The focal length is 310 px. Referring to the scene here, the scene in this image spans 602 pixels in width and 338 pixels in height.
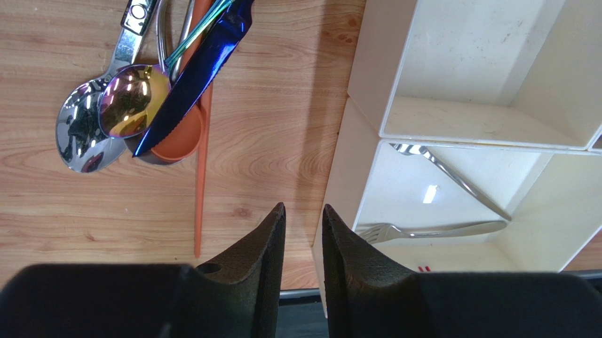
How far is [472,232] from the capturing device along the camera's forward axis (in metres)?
0.333

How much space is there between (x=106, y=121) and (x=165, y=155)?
0.040 m

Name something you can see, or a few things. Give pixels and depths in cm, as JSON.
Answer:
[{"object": "silver spoon", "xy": [82, 134], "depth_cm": 18.8}, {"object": "blue knife", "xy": [198, 70], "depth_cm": 18.7}, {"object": "iridescent spoon", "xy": [134, 102], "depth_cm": 18.5}, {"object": "silver fork", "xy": [461, 232], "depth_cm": 33.0}, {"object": "orange chopstick", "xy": [201, 176], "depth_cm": 24.5}]

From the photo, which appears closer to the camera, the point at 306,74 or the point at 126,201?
the point at 306,74

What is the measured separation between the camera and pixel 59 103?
7.83 inches

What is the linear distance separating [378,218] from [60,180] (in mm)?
272

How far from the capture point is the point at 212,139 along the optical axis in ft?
0.759

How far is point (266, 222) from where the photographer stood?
113mm

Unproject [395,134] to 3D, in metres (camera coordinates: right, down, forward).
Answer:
(0.050, -0.021, 0.169)

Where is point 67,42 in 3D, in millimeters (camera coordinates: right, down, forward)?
(-142, -78, 181)

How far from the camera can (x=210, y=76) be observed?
0.630 ft

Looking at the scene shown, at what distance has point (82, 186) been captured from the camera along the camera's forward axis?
234 mm

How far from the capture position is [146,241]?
0.276 m

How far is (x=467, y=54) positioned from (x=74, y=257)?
1.210 feet

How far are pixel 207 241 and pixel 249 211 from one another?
0.171 feet

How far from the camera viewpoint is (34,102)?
19.6cm

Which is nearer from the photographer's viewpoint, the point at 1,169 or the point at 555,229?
the point at 1,169

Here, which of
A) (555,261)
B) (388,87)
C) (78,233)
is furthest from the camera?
(555,261)
